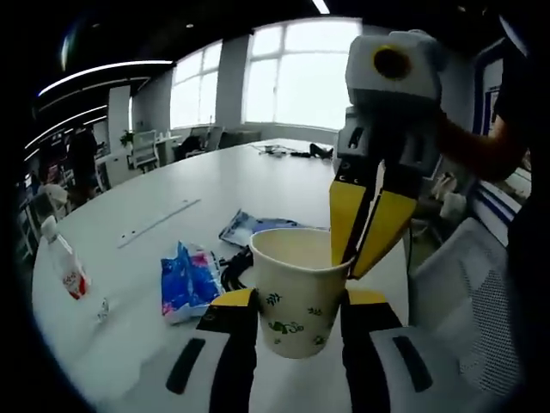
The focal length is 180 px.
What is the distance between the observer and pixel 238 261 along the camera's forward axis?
11.11 inches

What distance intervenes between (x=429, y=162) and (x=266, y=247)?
4.79 inches

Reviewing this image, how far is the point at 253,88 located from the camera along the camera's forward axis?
2314 millimetres

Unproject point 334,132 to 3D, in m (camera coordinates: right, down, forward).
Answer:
(0.524, -1.008, 2.122)

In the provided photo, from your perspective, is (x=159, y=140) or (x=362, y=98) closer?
(x=362, y=98)

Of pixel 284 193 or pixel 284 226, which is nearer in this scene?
pixel 284 226

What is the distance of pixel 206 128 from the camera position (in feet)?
7.518

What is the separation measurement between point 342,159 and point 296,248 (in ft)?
0.228

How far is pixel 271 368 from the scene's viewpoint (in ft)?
0.495

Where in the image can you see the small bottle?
(64, 262)

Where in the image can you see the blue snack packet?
(186, 282)

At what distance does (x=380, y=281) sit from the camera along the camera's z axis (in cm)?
27.8

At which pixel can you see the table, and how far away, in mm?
[172, 207], 448 mm

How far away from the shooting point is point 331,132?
84.13 inches

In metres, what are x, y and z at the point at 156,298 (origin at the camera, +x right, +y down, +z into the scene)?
(-0.214, 0.135, 0.202)

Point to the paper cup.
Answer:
(296, 288)

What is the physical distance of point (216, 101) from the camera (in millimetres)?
2586

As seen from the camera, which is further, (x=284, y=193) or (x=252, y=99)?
(x=252, y=99)

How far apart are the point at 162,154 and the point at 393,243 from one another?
135.34 inches

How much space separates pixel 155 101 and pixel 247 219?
5.406m

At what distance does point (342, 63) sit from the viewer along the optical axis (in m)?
1.669
